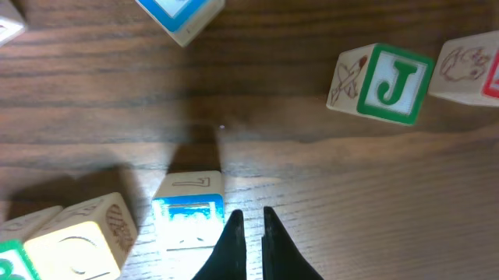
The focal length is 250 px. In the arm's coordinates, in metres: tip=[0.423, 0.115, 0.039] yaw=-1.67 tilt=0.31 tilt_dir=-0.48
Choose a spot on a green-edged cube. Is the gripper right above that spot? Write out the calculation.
Green-edged cube: pixel (382, 77)
Spot straight below the gripper: (237, 189)
Offset right in the image ≈ 0.059 m
Offset up in the image ≈ 0.059 m
Image right, in the arm's axes = (cos(yaw), sin(yaw)) = (cos(-1.67), sin(-1.67)) = (-0.099, -0.995)
Image up, in the arm's axes = (-sin(yaw), cos(yaw)) = (0.995, -0.099)
Move = offset right × image right + offset up × image up = 0.059 × (-0.099, -0.995) + 0.059 × (0.995, -0.099) = (0.053, -0.065) m
Target = tip + move = (0.423, 0.115) + (0.053, -0.065) = (0.476, 0.050) m
Distance to move = √(0.053² + (-0.065)²) = 0.084 m
Lined up (within 0.02 m)? 0.084 ≥ 0.02, so no
